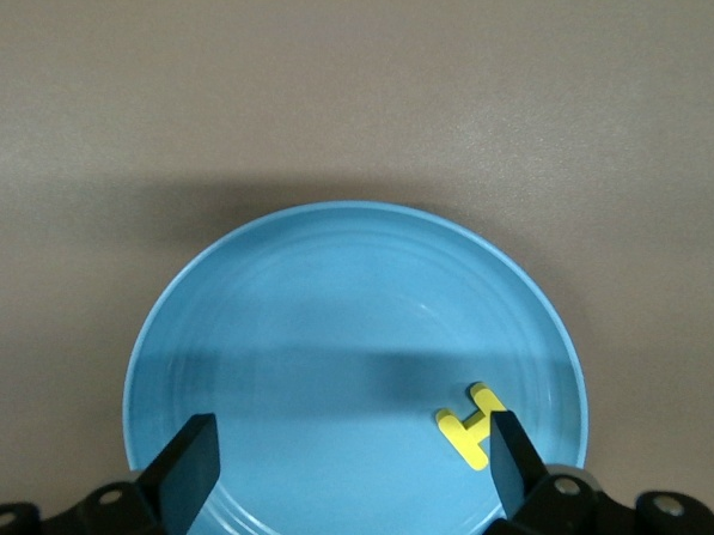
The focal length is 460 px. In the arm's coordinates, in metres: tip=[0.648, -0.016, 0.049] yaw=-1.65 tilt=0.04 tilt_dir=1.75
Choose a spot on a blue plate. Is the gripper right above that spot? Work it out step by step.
Blue plate: at (336, 322)
Where the gripper would land: (364, 366)
Error right in the image ≈ -0.012 m
Error up in the image ≈ 0.021 m
Image right, in the arm's axes = (cos(yaw), sin(yaw)) = (cos(-1.65), sin(-1.65)) = (-0.079, -0.997)
Image up, in the arm's axes = (-sin(yaw), cos(yaw)) = (0.997, -0.079)
Move = error right * image right + error up * image up = -0.012 * (-0.079, -0.997) + 0.021 * (0.997, -0.079) = (0.022, 0.010) m
Goal = tip + move = (0.648, -0.016) + (0.022, 0.010) = (0.670, -0.006) m
Distance to move = sqrt(0.022^2 + 0.010^2) = 0.024 m
Lined up (within 0.02 m)? 0.024 >= 0.02, so no
